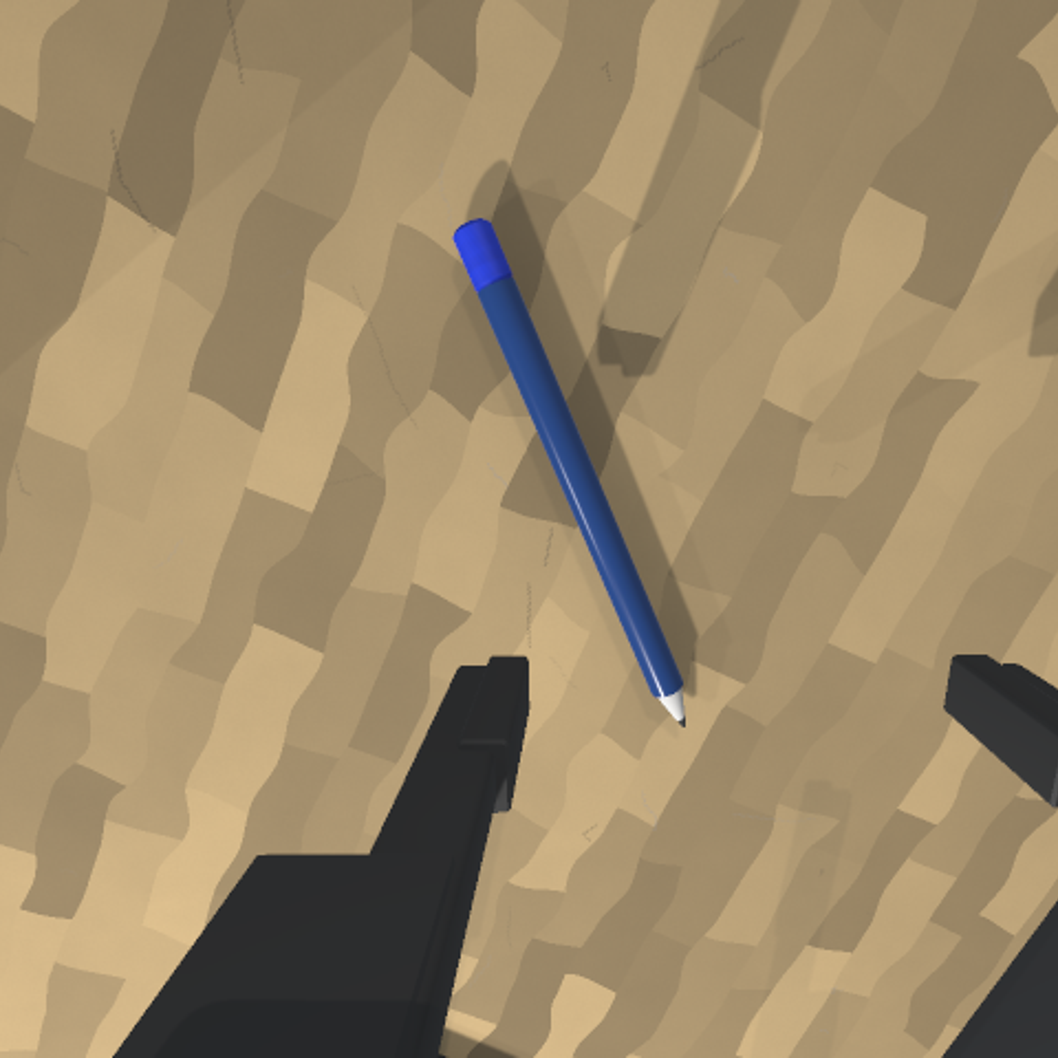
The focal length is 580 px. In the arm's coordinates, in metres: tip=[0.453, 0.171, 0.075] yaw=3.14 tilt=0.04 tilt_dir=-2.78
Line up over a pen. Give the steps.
Pen: at (569, 457)
Where the gripper would land: (693, 607)
Offset right in the picture: about -0.034 m
Offset up in the picture: about 0.043 m
Picture right, in the arm's axes = (cos(yaw), sin(yaw)) = (cos(3.14), sin(3.14)) = (-1.000, 0.002)
Picture up, in the arm's axes = (-sin(yaw), cos(yaw)) = (-0.002, -1.000)
Move = offset right * picture right + offset up * picture up = -0.034 * (-1.000, 0.002) + 0.043 * (-0.002, -1.000) = (0.034, -0.043) m
New position = tip + move = (0.453, 0.171) + (0.034, -0.043) = (0.487, 0.128) m
Length of the move = sqrt(0.034^2 + (-0.043)^2) = 0.055 m
Lined up to begin with (within 0.02 m)? 0.055 >= 0.02, so no
